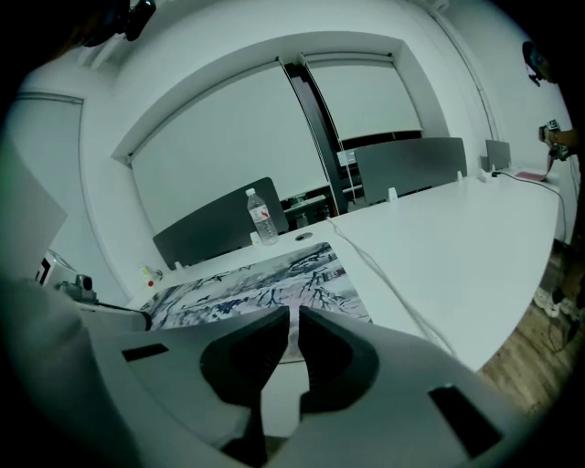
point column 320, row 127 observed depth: 65 cm
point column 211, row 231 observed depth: 60 cm
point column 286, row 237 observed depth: 57 cm
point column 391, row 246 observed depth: 26 cm
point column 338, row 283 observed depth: 23 cm
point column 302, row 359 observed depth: 13 cm
